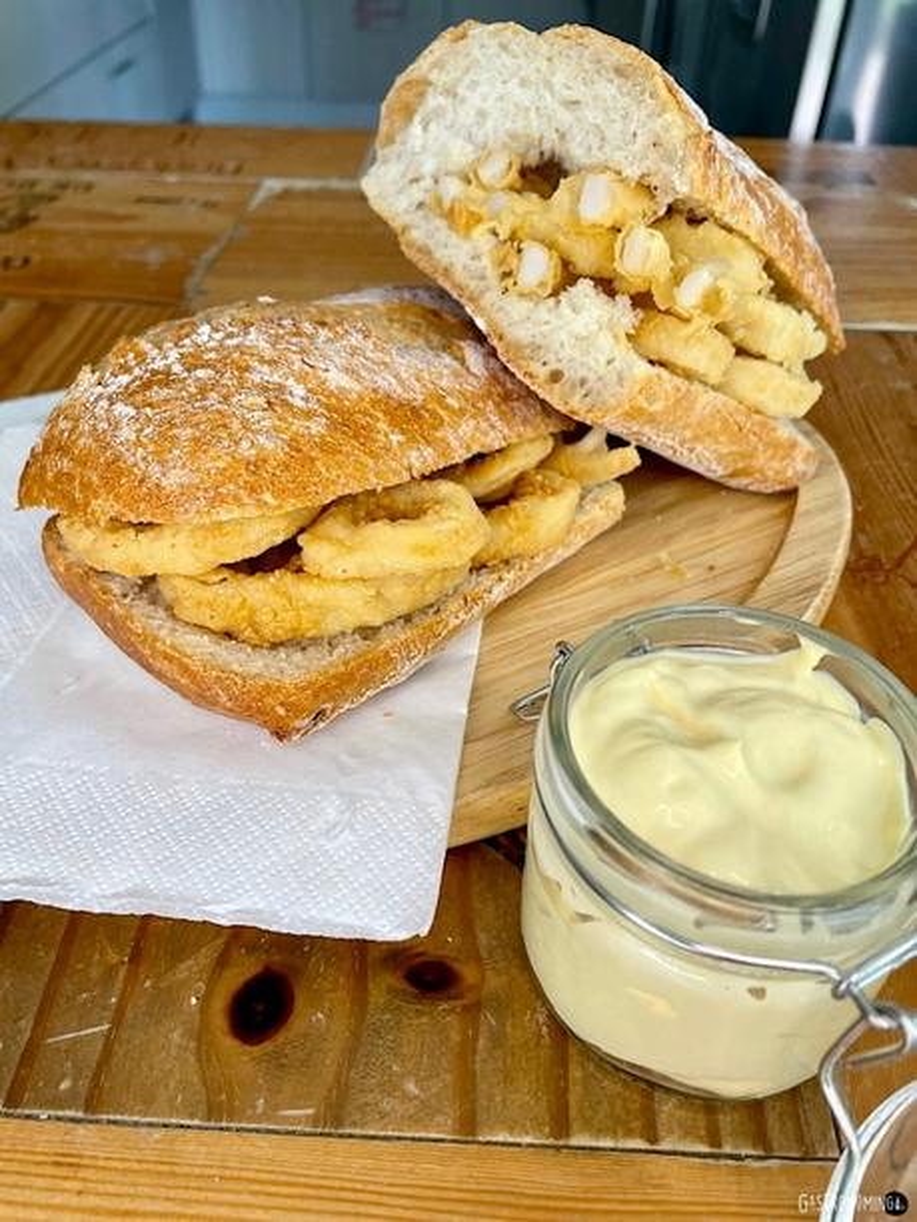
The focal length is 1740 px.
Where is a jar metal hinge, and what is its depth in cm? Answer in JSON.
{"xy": [544, 691], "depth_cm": 35.9}
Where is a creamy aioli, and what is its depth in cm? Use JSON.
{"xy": [746, 765], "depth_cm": 31.1}
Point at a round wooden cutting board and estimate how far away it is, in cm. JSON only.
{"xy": [634, 578], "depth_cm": 43.9}
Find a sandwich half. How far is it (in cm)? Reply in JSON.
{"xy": [308, 496], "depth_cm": 37.7}
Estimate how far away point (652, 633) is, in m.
0.336
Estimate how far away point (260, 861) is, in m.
0.344
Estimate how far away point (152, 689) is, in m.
0.389
